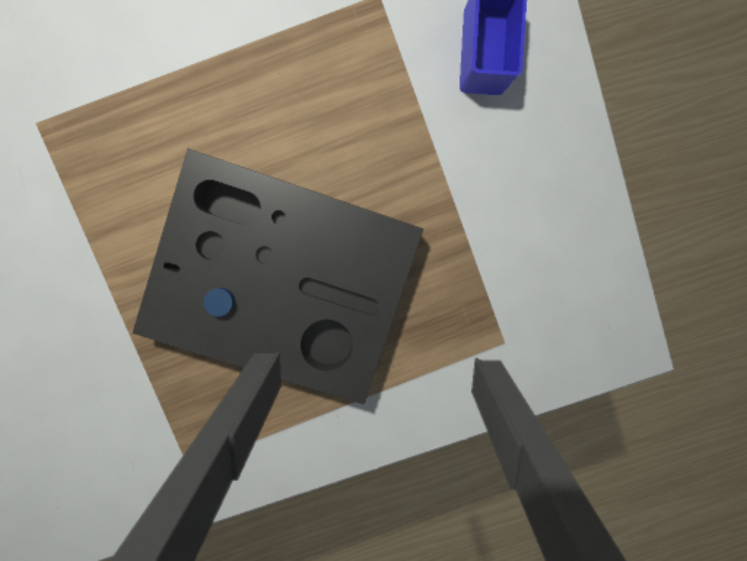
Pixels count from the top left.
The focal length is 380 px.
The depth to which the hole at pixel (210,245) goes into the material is 0.3 inches.
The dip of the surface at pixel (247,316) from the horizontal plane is 0 deg.
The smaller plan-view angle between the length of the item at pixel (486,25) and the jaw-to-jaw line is 89 deg.
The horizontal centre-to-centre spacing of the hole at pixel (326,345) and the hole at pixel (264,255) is 3.2 inches.
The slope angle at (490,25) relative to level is 0 deg.
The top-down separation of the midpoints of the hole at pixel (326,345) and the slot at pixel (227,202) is 5.0 inches.
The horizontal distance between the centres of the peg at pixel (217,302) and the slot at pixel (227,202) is 2.8 inches.
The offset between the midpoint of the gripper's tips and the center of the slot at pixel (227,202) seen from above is 4.8 inches.
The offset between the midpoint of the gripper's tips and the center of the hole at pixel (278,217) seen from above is 3.5 inches.
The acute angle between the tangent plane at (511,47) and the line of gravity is 1 deg.
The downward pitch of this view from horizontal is 85 deg.
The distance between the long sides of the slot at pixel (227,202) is 1.0 inches.
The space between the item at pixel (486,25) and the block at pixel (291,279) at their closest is 4.5 inches.
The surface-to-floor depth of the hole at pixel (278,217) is 0.3 inches.
